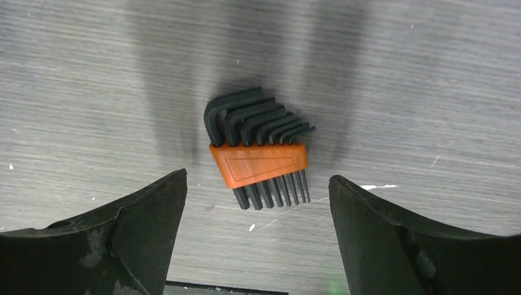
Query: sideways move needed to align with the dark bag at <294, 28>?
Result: I can't spot any dark bag.
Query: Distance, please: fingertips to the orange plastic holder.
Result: The orange plastic holder lies roughly 1.0 cm from the fingertips.
